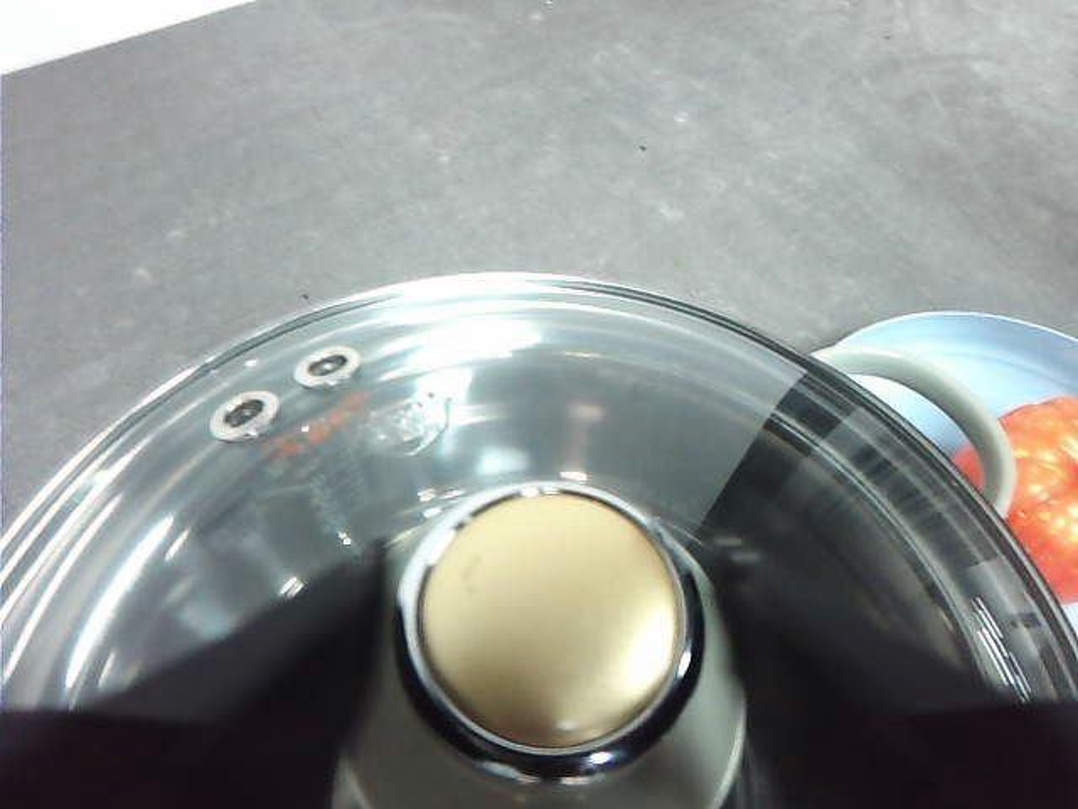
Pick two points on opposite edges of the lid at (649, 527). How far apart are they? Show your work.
Physical span ≈ 22.4 cm
Edge pixels: (64, 470), (1026, 564)
Apparent span = √((1026 − 64)² + (564 − 470)²) = 967 px
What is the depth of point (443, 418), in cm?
21.0
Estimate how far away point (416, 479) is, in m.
0.21
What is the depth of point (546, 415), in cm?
21.6
